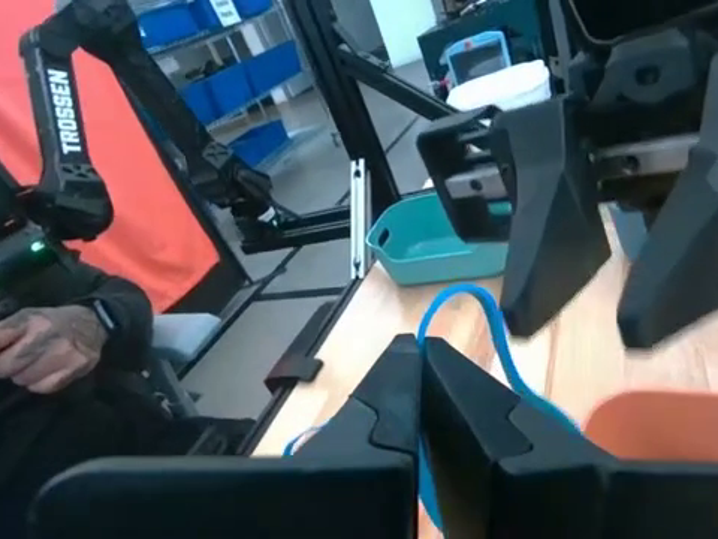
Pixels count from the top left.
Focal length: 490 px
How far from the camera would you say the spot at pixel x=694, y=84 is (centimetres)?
13.4 centimetres from the camera.
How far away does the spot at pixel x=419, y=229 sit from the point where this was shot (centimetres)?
Around 56.9 centimetres.
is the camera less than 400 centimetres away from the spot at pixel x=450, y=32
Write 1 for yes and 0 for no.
1
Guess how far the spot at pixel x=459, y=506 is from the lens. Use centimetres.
The depth is 7.7 centimetres.
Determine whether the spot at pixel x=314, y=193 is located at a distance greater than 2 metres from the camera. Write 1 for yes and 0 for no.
1
